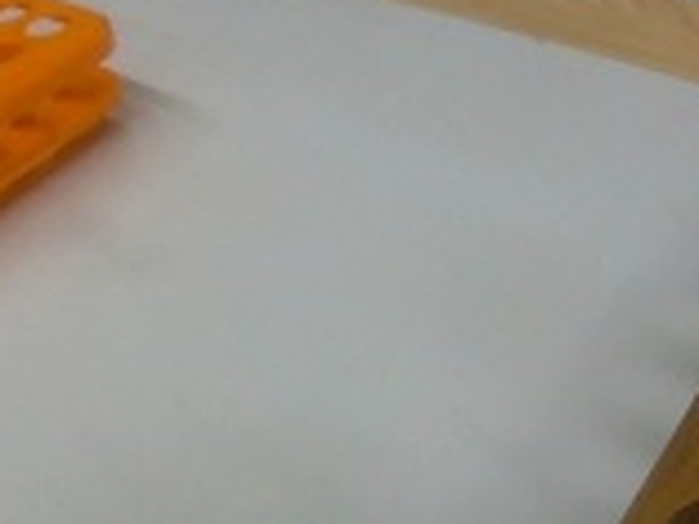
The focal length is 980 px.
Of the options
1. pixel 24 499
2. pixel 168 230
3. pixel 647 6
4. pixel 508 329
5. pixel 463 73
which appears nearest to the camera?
pixel 24 499

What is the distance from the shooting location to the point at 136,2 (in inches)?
18.19

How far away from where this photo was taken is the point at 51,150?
0.352 meters

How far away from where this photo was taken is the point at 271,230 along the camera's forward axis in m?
0.330

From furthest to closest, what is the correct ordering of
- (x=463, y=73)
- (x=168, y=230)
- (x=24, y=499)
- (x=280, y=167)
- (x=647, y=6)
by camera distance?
(x=647, y=6)
(x=463, y=73)
(x=280, y=167)
(x=168, y=230)
(x=24, y=499)

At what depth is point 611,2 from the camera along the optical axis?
467 millimetres

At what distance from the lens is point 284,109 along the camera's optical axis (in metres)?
0.385

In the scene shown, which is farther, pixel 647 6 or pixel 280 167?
pixel 647 6

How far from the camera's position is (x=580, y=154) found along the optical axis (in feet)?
1.141

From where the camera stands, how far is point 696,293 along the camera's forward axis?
29.3 centimetres

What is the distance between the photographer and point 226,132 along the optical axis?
0.376 meters

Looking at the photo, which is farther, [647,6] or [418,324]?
[647,6]

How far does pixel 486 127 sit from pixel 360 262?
0.278 feet

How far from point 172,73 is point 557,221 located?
0.595ft

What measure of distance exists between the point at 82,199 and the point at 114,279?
49 millimetres

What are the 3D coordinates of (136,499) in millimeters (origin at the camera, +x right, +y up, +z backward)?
(-56, -62, -255)

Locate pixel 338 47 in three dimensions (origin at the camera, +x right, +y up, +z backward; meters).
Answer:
(-0.005, 0.092, -0.416)

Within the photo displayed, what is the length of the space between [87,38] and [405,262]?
0.141 metres

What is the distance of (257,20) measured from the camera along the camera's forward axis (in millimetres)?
439

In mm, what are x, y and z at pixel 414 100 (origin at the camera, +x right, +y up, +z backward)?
(25, 63, -381)

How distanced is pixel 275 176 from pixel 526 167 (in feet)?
0.293

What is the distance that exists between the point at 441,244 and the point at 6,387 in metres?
0.142

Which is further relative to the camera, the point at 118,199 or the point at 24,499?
the point at 118,199
